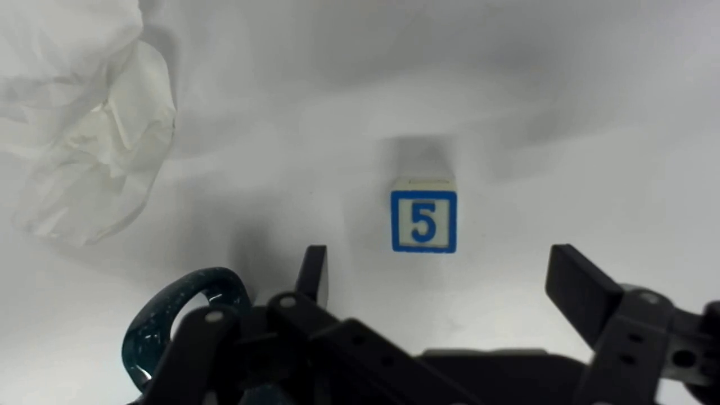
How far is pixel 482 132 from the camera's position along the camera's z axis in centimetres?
20.1

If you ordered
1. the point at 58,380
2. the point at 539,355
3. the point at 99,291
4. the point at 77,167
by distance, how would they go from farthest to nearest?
the point at 58,380, the point at 99,291, the point at 77,167, the point at 539,355

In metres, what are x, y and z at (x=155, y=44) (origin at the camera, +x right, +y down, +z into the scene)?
(-0.112, -0.087, 0.223)

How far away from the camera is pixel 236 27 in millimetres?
211

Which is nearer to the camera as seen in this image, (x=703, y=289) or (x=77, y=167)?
(x=703, y=289)

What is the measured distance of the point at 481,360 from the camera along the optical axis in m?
0.094

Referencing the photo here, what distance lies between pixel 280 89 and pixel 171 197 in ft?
0.316

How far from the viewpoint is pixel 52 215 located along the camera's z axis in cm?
22.8

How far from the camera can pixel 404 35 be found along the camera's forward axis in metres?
0.196

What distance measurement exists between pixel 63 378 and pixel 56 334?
1.53 inches

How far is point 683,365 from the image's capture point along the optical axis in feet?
0.373

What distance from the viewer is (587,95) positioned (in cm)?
18.7

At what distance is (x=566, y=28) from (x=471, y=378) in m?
0.162

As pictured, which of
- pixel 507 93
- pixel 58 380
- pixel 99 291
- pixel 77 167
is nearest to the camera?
pixel 507 93

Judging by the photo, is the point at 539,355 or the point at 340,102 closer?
the point at 539,355

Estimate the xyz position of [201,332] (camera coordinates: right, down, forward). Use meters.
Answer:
(-0.039, 0.031, 0.101)

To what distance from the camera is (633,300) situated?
115 mm

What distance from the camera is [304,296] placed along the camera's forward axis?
0.391ft

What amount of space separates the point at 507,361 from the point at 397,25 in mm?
158

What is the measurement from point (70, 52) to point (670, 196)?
0.306m

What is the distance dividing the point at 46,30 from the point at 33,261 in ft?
0.522

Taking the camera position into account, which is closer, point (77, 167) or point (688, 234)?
point (688, 234)

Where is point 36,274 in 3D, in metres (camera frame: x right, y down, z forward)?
(-0.226, 0.048, 0.287)
